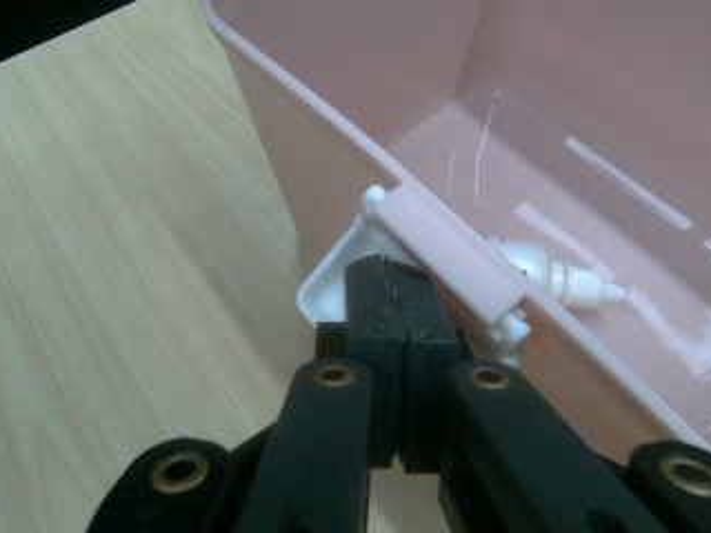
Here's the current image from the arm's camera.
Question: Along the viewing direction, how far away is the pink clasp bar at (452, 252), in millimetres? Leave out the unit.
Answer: 77

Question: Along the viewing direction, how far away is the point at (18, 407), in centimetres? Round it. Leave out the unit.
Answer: 20

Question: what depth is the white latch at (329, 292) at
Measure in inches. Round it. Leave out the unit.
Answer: 4

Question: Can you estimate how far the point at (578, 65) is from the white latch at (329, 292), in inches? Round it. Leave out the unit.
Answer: 8

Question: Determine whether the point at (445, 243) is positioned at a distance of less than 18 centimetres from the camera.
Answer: yes

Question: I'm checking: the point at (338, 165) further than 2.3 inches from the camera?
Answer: yes

